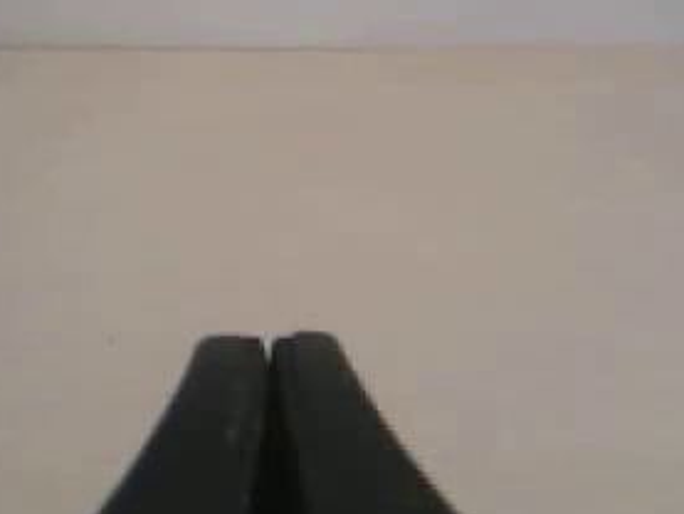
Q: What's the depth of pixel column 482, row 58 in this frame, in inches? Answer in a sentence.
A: Pixel column 482, row 58 lies at roughly 26.3 in from the camera.
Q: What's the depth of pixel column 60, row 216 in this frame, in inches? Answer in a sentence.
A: Pixel column 60, row 216 lies at roughly 20.6 in from the camera.
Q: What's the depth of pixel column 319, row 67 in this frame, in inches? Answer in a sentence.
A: Pixel column 319, row 67 lies at roughly 25.7 in from the camera.
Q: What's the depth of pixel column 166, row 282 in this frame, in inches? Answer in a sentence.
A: Pixel column 166, row 282 lies at roughly 19.2 in from the camera.
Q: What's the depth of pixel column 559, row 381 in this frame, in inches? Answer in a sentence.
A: Pixel column 559, row 381 lies at roughly 17.6 in from the camera.
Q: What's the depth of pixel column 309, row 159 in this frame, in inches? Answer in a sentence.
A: Pixel column 309, row 159 lies at roughly 22.5 in from the camera.
